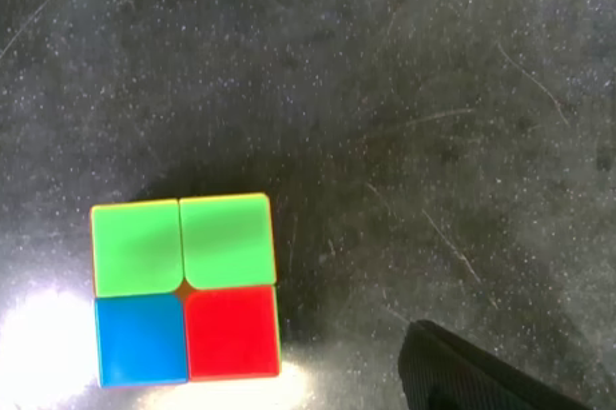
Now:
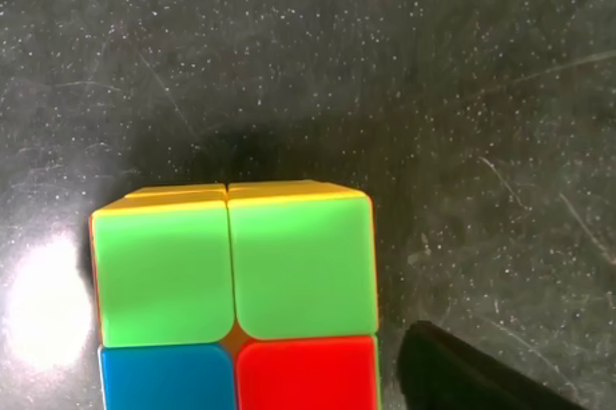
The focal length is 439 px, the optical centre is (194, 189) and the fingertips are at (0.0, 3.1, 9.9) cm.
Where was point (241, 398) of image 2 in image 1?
[188, 330]
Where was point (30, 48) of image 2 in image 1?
[41, 103]
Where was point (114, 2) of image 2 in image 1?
[105, 71]
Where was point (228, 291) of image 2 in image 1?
[179, 258]
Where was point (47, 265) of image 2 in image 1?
[47, 266]
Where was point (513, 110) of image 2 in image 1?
[386, 150]
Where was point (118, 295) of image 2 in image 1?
[107, 261]
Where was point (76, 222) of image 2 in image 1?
[71, 232]
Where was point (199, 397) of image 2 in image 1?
[160, 330]
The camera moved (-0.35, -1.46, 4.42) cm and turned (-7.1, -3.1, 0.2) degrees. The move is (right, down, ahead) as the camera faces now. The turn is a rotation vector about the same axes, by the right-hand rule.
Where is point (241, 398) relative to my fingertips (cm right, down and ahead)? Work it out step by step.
In image 1: (188, 330)
Lens distortion: small
With the camera's turn undone = (188, 330) rotated by (7.1, 3.1, -0.2) degrees = (212, 272)
Parallax in y = 272 - 398 = -126 px
Pixels from centre = 272 - 189 = 83 px
Depth = (focal length * move down - pixels from centre * move ahead) / parallax = (439 * (-1.46) - 83 * 4.42) / (-126) = (-640.94 - 366.86) / (-126) = -1007.8 / (-126) = 8.0 cm
Right of the camera = (x - centre x) * depth / focal length = (241 - 194) * 8.0 / 439 = 0.9 cm
Down from the camera = (y - centre y) * depth / focal length = (398 - 189) * 8.0 / 439 = 3.8 cm
From the fingertips = (right, down, depth) - fingertips = (0.9, 3.8, 8.0) - (0.0, 3.1, 9.9) = (0.9, 0.7, -1.9) cm
Would closing now pinch that exact spot? yes
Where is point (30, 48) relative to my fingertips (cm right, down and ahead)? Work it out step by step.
In image 1: (41, 103)
Lens distortion: small
With the camera's turn undone = (41, 103) rotated by (7.1, 3.1, -0.2) degrees = (62, 47)
Parallax in x = 62 - 30 = 32 px
Pixels from centre = 62 - 194 = -132 px
Depth = (focal length * move right - pixels from centre * move ahead) / parallax = (439 * (-0.35) - (-132) * 4.42) / 32 = (-153.65 - (-583.44)) / 32 = 429.79 / 32 = 13.4 cm
Right of the camera = (x - centre x) * depth / focal length = (30 - 194) * 13.4 / 439 = -5.0 cm
Down from the camera = (y - centre y) * depth / focal length = (48 - 189) * 13.4 / 439 = -4.3 cm
From the fingertips = (right, down, depth) - fingertips = (-5.0, -4.3, 13.4) - (0.0, 3.1, 9.9) = (-5.0, -7.4, 3.5) cm
Would closing now pinch that exact spot? no
